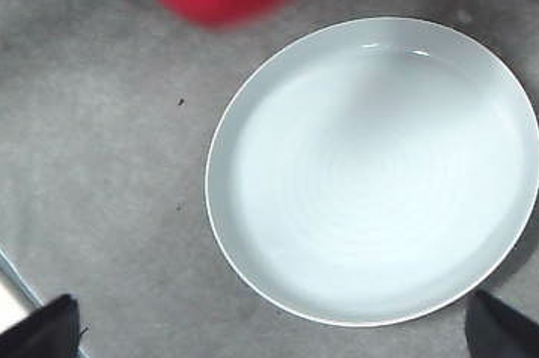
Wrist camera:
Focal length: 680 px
State the lateral offset of the white plate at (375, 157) with respect to the gripper tips.
Answer: 0.059 metres right
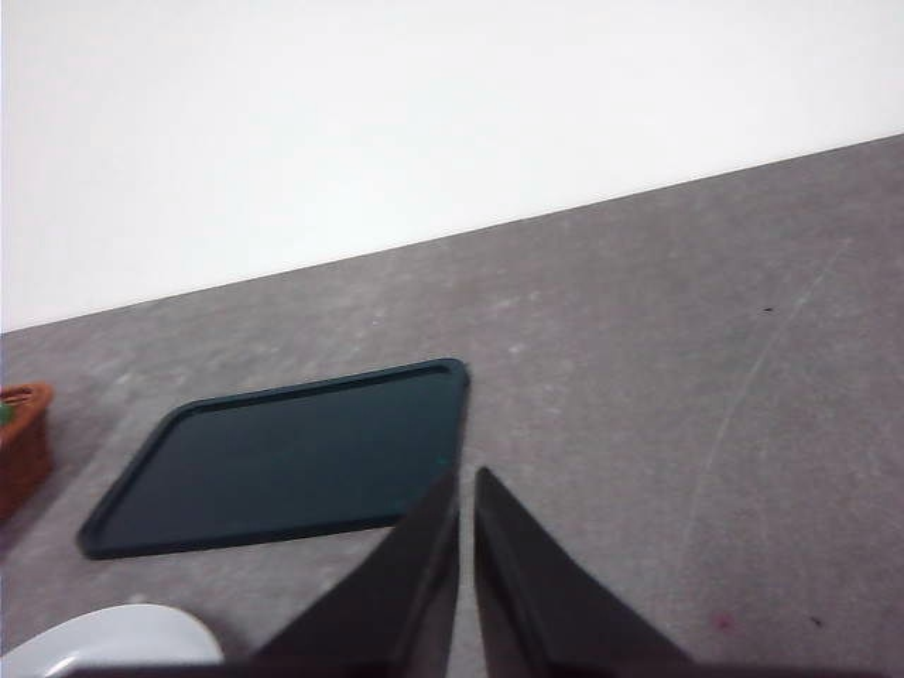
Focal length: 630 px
State the lateral offset of the black tray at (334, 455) with respect to the gripper tips.
Answer: 0.090 metres left
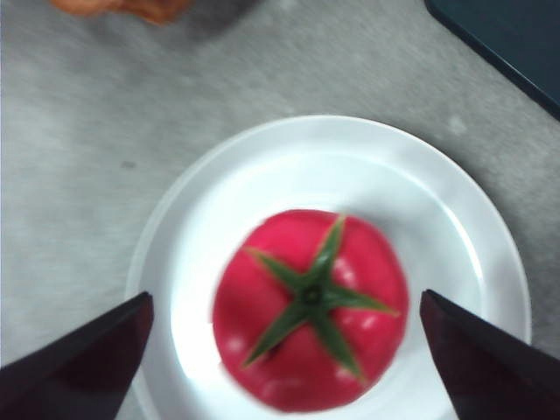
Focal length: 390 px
State the lateral offset of the white plate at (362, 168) with respect to the gripper tips.
Answer: 0.038 metres right
